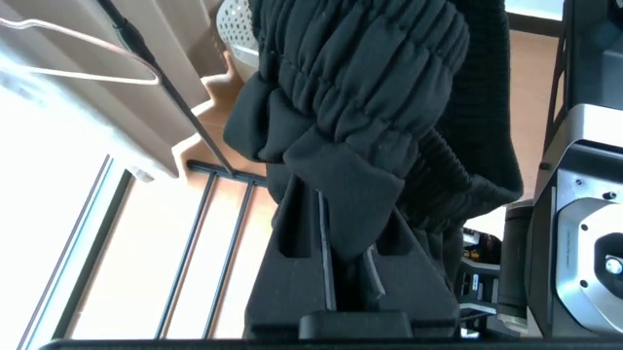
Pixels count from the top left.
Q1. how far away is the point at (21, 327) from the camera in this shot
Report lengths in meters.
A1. about 1.006m

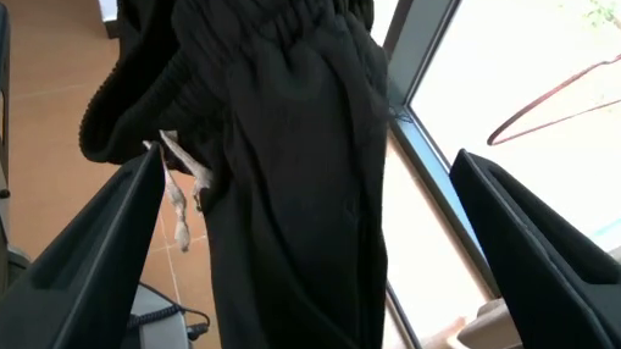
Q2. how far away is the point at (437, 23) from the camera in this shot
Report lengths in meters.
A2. about 1.291m

